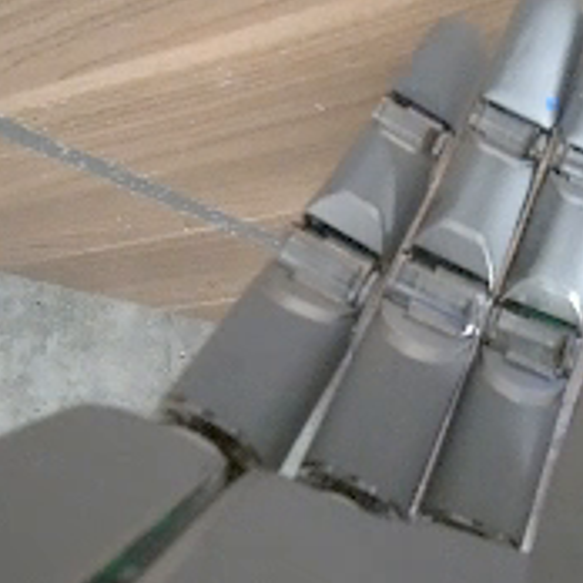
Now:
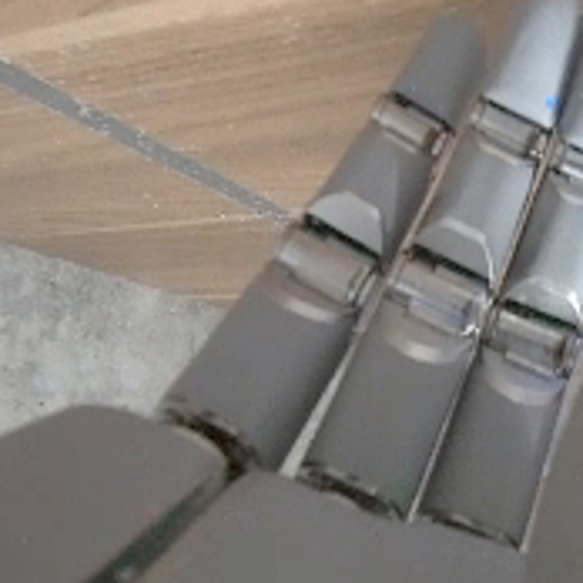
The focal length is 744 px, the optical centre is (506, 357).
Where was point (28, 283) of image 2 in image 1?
[18, 304]
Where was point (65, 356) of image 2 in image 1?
[55, 368]
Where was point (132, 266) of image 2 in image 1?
[109, 283]
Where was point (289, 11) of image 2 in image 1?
[221, 64]
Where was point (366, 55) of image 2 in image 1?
[283, 92]
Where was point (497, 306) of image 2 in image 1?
moved
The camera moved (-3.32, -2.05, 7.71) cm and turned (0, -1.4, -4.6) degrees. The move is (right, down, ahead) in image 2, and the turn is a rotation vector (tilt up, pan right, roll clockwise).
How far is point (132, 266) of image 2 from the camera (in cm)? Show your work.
In image 1: (109, 283)
Lens distortion: small, but non-square pixels can throw off triangulation
Depth by eye ≈ 55.0 cm
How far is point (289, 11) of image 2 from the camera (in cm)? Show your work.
In image 1: (221, 64)
Lens distortion: small, but non-square pixels can throw off triangulation
Depth by eye ≈ 23.4 cm
